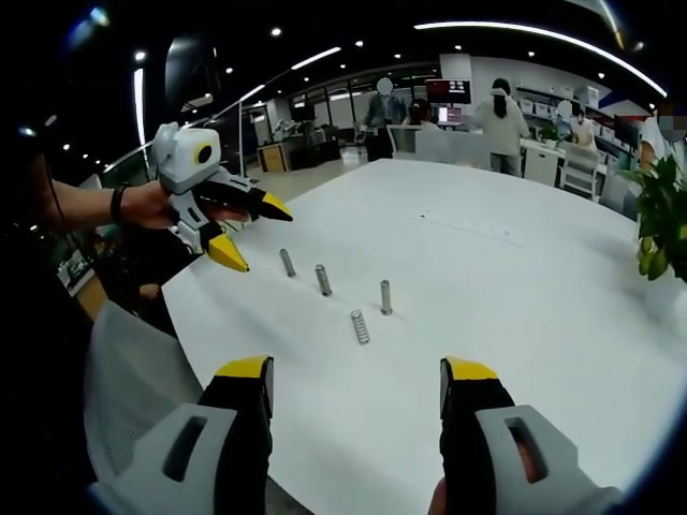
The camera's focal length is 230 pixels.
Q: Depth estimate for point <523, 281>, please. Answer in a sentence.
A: Point <523, 281> is at a depth of 32cm.
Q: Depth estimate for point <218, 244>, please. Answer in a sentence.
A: Point <218, 244> is at a depth of 20cm.
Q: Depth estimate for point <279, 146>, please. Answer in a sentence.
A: Point <279, 146> is at a depth of 450cm.
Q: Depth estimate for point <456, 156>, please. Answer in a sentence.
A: Point <456, 156> is at a depth of 110cm.
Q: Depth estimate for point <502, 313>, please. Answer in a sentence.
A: Point <502, 313> is at a depth of 28cm.
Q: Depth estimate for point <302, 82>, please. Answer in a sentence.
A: Point <302, 82> is at a depth of 461cm.
